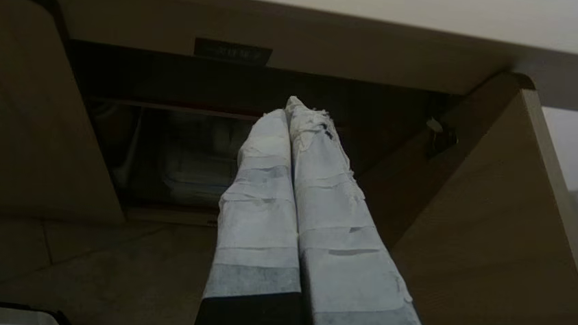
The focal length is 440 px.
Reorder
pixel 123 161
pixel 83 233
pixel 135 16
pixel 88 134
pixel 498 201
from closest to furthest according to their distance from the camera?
pixel 135 16 < pixel 498 201 < pixel 88 134 < pixel 123 161 < pixel 83 233

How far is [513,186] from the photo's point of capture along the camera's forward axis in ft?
1.35

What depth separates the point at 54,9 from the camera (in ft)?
1.04

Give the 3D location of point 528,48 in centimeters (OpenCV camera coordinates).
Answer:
(19.2, -9.2, 36.5)

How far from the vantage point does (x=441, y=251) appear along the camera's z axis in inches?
20.40

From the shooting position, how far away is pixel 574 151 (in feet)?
3.02

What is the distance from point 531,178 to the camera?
391mm

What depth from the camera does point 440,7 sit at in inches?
13.73

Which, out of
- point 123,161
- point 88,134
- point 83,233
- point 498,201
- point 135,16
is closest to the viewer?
point 135,16

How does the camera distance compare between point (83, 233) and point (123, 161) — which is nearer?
point (123, 161)

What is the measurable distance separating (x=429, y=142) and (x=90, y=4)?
1.268 ft

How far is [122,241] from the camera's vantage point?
3.562 ft

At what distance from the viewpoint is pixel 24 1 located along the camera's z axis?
29.8 centimetres

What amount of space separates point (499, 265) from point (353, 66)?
0.751 feet

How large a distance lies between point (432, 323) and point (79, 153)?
0.50 m

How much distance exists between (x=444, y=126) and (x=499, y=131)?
0.254 feet

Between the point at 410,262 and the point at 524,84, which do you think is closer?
the point at 524,84

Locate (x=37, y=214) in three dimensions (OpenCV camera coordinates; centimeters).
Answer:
(-58.6, 12.1, 98.5)

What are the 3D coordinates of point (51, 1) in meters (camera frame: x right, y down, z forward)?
(-0.178, -0.121, 0.312)

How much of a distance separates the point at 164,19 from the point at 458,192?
347 mm

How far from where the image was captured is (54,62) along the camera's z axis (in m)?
0.37

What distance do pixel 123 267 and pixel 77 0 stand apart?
880 mm
